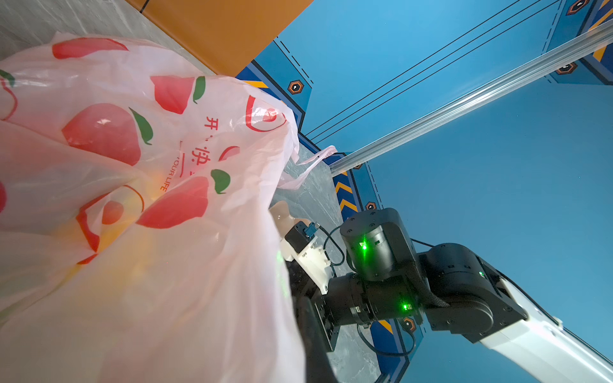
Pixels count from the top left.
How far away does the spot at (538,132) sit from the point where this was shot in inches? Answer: The spot at (538,132) has a depth from the camera of 25.7 inches.
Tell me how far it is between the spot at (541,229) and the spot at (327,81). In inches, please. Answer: The segment joining the spot at (541,229) and the spot at (327,81) has a length of 28.1 inches.
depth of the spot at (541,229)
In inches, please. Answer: In this image, the depth of the spot at (541,229) is roughly 23.5 inches.
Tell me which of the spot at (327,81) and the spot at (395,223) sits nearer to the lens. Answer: Looking at the spot at (327,81) and the spot at (395,223), the camera sits closer to the spot at (395,223).
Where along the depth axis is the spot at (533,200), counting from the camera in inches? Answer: Along the camera's viewing axis, the spot at (533,200) is 24.4 inches out.
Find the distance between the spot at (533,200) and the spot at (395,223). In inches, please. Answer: The real-world distance between the spot at (533,200) and the spot at (395,223) is approximately 27.2 inches.
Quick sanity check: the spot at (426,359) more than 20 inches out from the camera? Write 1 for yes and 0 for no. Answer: 1
